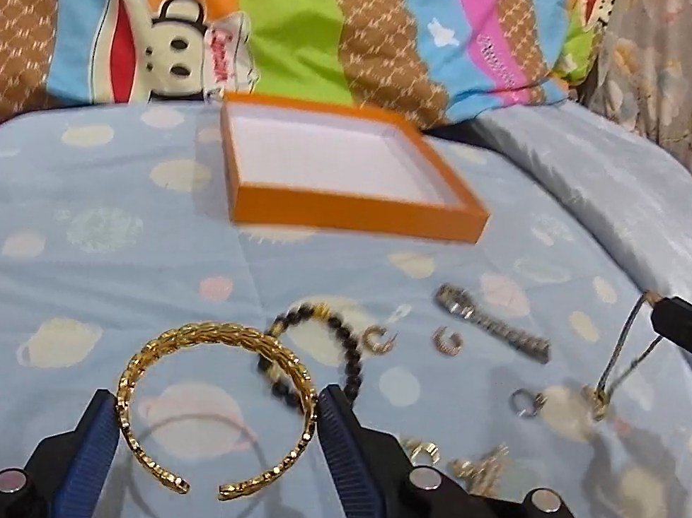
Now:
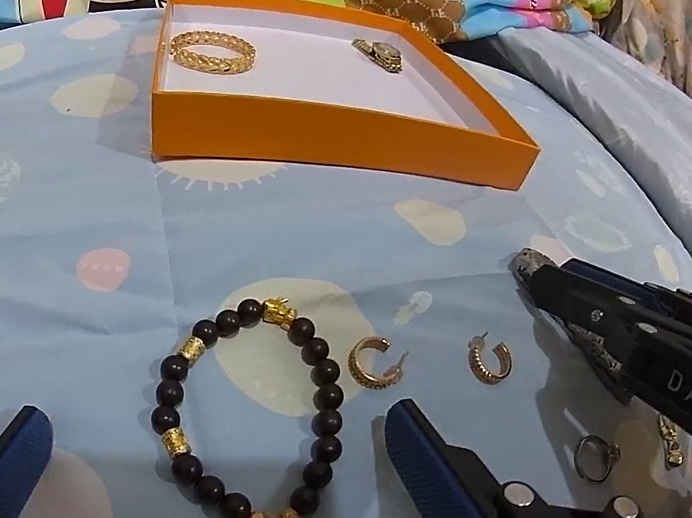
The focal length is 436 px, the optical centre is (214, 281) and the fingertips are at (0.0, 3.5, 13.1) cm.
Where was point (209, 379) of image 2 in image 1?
[286, 346]
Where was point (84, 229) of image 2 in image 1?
[197, 264]
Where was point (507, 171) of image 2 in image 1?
[466, 231]
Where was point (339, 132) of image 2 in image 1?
[354, 210]
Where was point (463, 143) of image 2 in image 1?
[434, 214]
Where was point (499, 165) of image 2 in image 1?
[460, 228]
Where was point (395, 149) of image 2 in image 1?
[390, 220]
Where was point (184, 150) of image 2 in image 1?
[253, 219]
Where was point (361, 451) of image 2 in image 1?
[373, 391]
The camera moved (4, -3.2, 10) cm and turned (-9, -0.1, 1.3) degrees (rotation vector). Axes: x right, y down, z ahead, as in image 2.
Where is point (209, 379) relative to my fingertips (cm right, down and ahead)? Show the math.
Match in image 1: (286, 346)
Lens distortion: small
Corrected for the turn = (286, 346) rotated by (9, 0.1, -1.3) degrees = (287, 275)
Shift in y = 275 - 379 = -104 px
Pixels from centre = 275 - 281 = -6 px
Depth = (focal length * move down - pixels from centre * move ahead) / shift = (436 * (-3.2) - (-6) * 10) / (-104) = (-1395.2 - (-60)) / (-104) = -1335.2 / (-104) = 12.8 cm
Right of the camera = (x - centre x) * depth / focal length = (209 - 214) * 12.8 / 436 = -0.1 cm
Down from the camera = (y - centre y) * depth / focal length = (379 - 281) * 12.8 / 436 = 2.9 cm
Offset = (right, down, depth) - fingertips = (-0.1, 2.9, 12.8) - (0.0, 3.5, 13.1) = (-0.1, -0.6, -0.3) cm
Is that point where the fingertips would close? yes
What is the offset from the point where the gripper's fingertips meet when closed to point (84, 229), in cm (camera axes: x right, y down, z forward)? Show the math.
Match in image 1: (197, 264)
Lens distortion: small
Corrected for the turn = (197, 264) rotated by (9, 0.1, -1.3) degrees = (196, 195)
Shift in x = 196 - 84 = 112 px
Pixels from centre = 196 - 214 = -18 px
Depth = (focal length * move right - pixels from centre * move ahead) / shift = (436 * 4 - (-18) * 10) / 112 = (1744 - (-180)) / 112 = 1924 / 112 = 17.2 cm
Right of the camera: about -5.3 cm
Down from the camera: about -2.1 cm
Offset = (right, down, depth) - fingertips = (-5.3, -2.1, 17.2) - (0.0, 3.5, 13.1) = (-5.3, -5.6, 4.1) cm
Is that point where the fingertips would close? no
